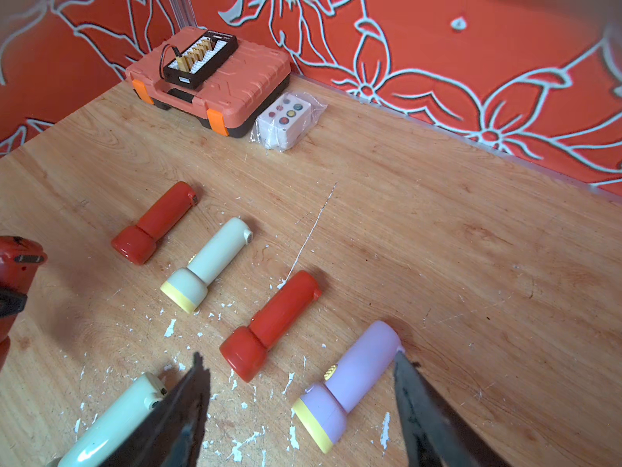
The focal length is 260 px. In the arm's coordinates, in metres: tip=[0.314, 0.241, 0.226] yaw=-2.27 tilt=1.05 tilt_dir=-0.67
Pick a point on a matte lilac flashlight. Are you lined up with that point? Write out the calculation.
Matte lilac flashlight: pixel (322, 407)
Where the gripper would land if lowered vertically: (309, 400)
Error right in the picture ≈ 0.011 m
Error up in the picture ≈ -0.005 m
Picture right, in the arm's axes = (cos(yaw), sin(yaw)) = (cos(-2.27), sin(-2.27)) = (-0.644, -0.765)
Picture up, in the arm's axes = (-sin(yaw), cos(yaw)) = (0.765, -0.644)
Move = error right * picture right + error up * picture up = 0.011 * (-0.644, -0.765) + (-0.005) * (0.765, -0.644) = (-0.011, -0.005) m
Target = tip + move = (0.314, 0.241) + (-0.011, -0.005) = (0.303, 0.236) m
Distance to move = sqrt((-0.011)^2 + (-0.005)^2) = 0.012 m
Lined up (within 0.02 m)? 0.012 < 0.02, so yes
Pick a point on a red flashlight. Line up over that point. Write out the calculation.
Red flashlight: pixel (244, 347)
Where the gripper would land if lowered vertically: (309, 400)
Error right in the picture ≈ -0.065 m
Error up in the picture ≈ 0.042 m
Picture right, in the arm's axes = (cos(yaw), sin(yaw)) = (cos(-2.27), sin(-2.27)) = (-0.644, -0.765)
Picture up, in the arm's axes = (-sin(yaw), cos(yaw)) = (0.765, -0.644)
Move = error right * picture right + error up * picture up = -0.065 * (-0.644, -0.765) + 0.042 * (0.765, -0.644) = (0.074, 0.023) m
Target = tip + move = (0.314, 0.241) + (0.074, 0.023) = (0.388, 0.264) m
Distance to move = sqrt(0.074^2 + 0.023^2) = 0.077 m
Lined up already (within 0.02 m)? 0.077 >= 0.02, so no
